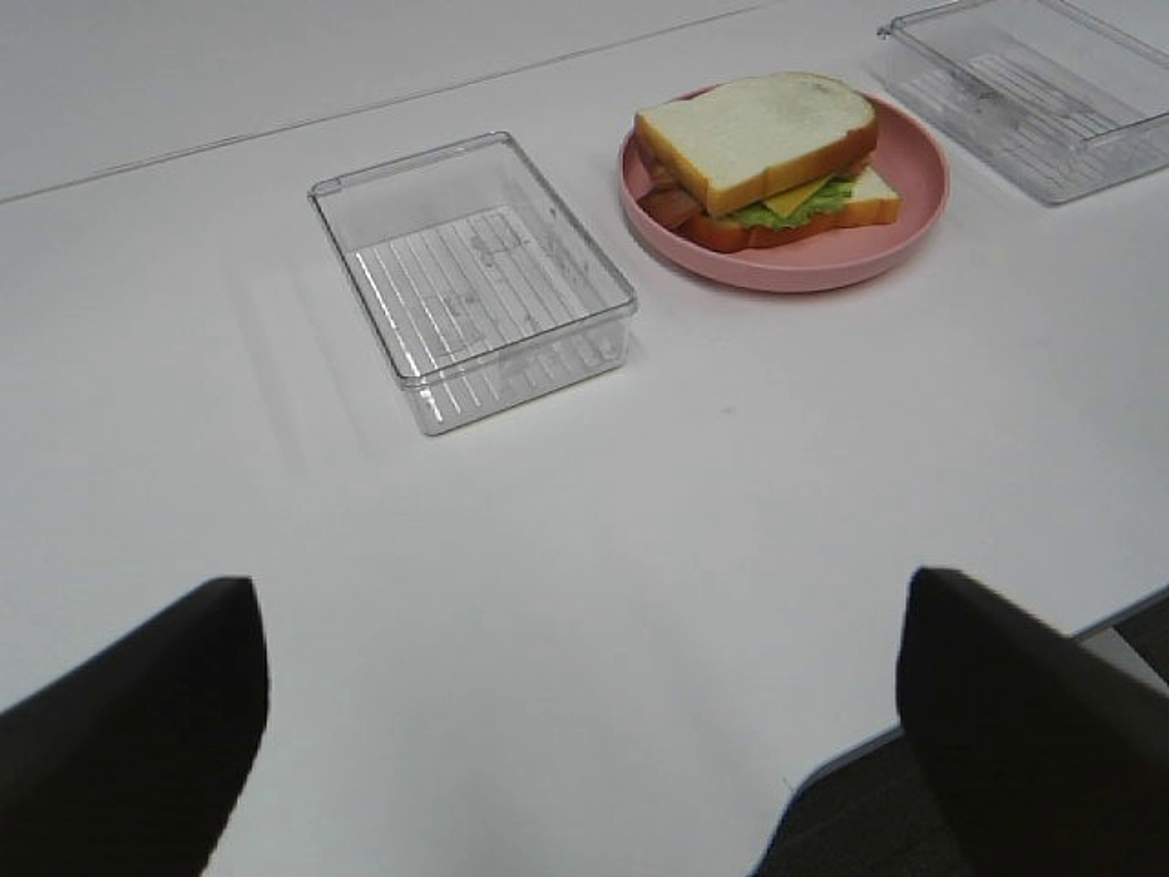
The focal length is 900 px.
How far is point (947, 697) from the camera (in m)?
0.11
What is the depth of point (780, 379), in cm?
49.6
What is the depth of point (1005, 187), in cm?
60.3
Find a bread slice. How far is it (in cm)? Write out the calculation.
Location: (753, 137)
Edge pixels: (667, 167), (866, 101)
Size in the image = sqrt((866 - 667)^2 + (167 - 101)^2) = 210 px
Actual size ≈ 13.5 cm
Distance from the camera = focal length * actual size / size in the image = 900 * 13.5 / 210 = 57.9 cm
